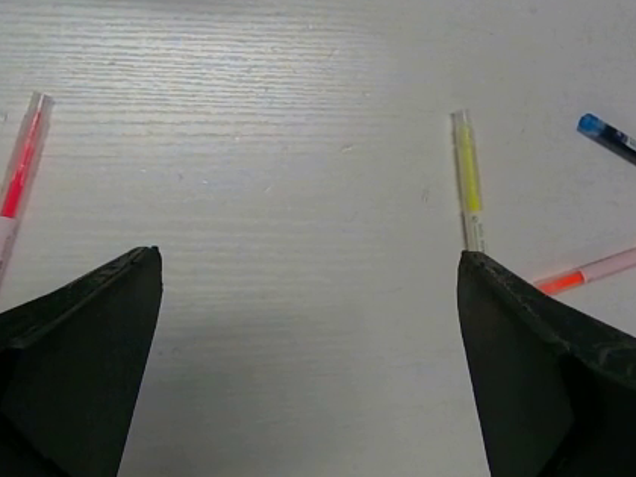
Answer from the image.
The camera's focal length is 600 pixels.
(1) does the spot at (476, 123) sit closer to the lens than the spot at (170, 147) does
Solution: nope
(2) How far is the spot at (544, 35) from the spot at (382, 435)? Give it in m. Leave out the unit.
Solution: 0.233
(3) Determine whether the spot at (53, 203) is positioned farther from the camera than the spot at (544, 35).
Solution: nope
(4) Please tell me the depth of the spot at (82, 96) as seen from the camera. Give it in m. Leave out the unit.
Solution: 0.254
(5) Taking depth into account, what's the distance between the spot at (476, 123) and the spot at (280, 461)? Give it in m. Leave out the unit.
Solution: 0.197
(6) depth of the spot at (280, 461)
Give it in m. Leave out the unit.
Solution: 0.293
